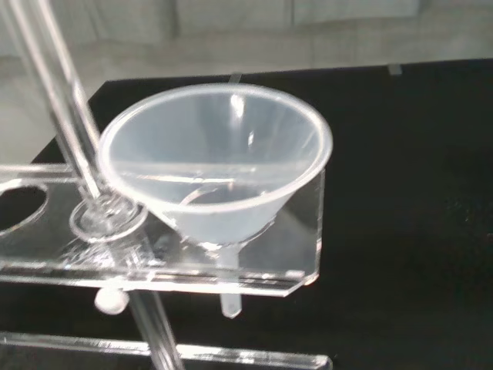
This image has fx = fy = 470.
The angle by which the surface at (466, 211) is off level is 0 deg.
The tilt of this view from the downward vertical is 55 deg.
